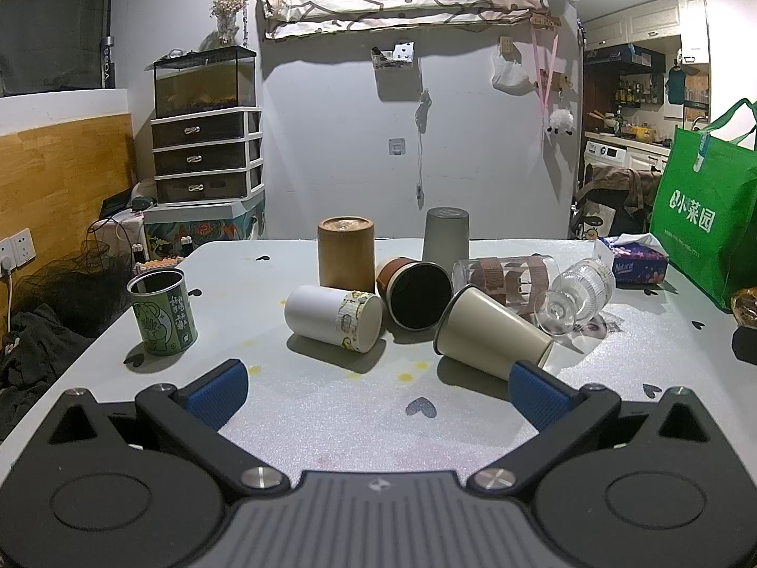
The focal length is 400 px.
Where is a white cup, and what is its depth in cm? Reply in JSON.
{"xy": [330, 315], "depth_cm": 40.0}
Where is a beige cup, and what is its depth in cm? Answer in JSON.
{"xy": [477, 332], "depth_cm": 35.3}
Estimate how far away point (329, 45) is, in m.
1.12
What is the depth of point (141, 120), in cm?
119.5
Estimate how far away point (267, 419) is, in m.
0.32
